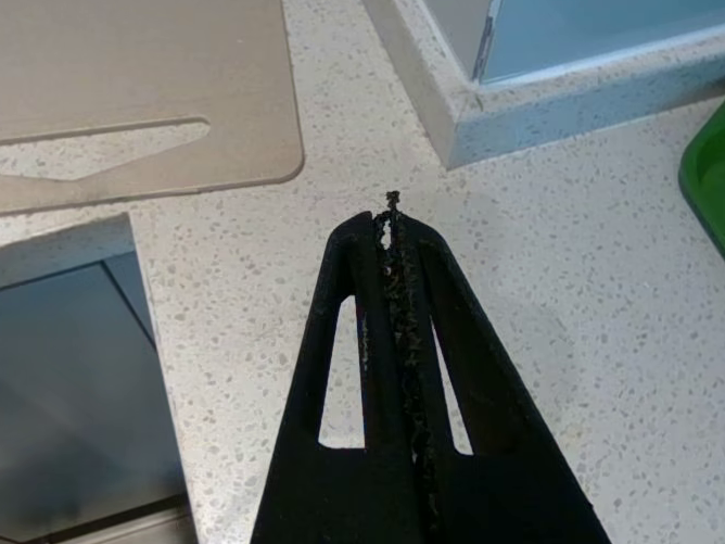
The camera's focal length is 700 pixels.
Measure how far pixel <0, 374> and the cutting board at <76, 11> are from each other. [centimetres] ~24.3 cm
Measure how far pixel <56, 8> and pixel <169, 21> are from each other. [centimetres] ~7.1 cm
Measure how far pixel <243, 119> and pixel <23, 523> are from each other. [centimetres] ~65.6 cm
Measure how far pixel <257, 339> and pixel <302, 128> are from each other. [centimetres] ~12.0 cm
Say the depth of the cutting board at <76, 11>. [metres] ~0.397 m
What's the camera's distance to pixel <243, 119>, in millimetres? ~363 mm
